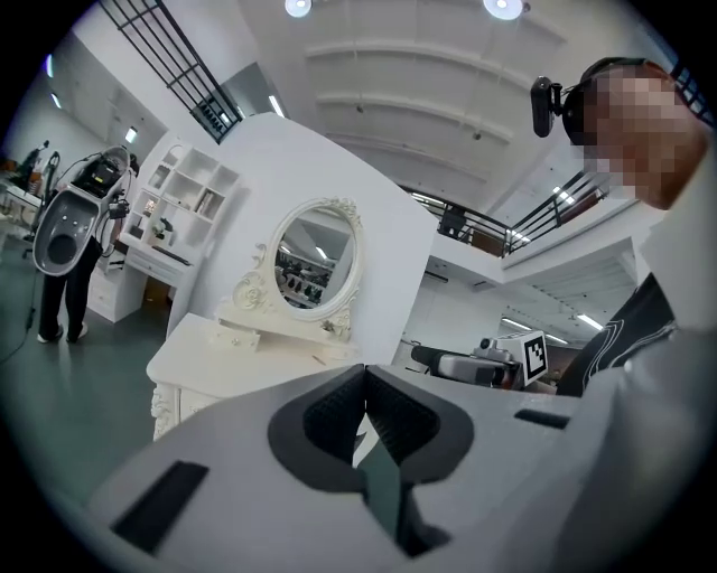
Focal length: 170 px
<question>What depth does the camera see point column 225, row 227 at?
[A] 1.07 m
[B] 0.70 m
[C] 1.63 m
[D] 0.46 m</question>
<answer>C</answer>
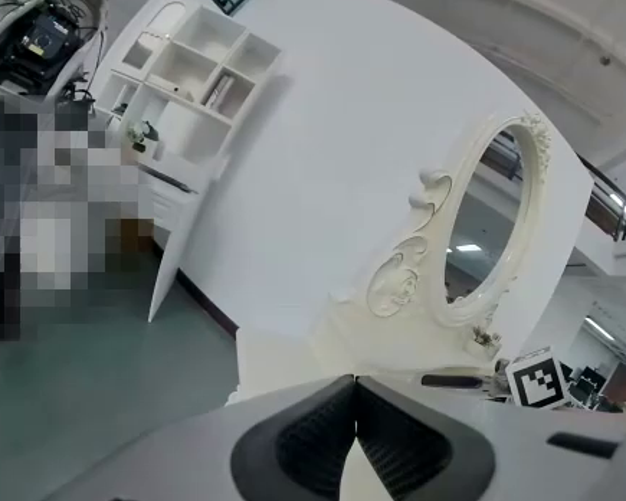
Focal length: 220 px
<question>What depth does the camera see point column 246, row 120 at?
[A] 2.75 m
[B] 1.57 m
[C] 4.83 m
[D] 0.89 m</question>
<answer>B</answer>
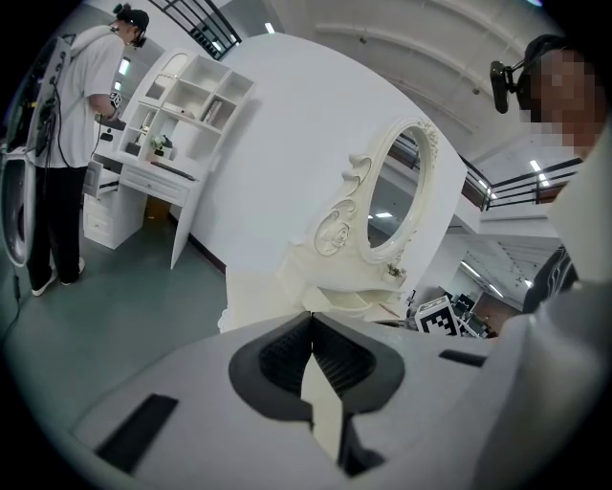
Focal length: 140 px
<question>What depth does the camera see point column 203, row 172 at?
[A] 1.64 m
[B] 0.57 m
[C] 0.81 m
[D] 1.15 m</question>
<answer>D</answer>
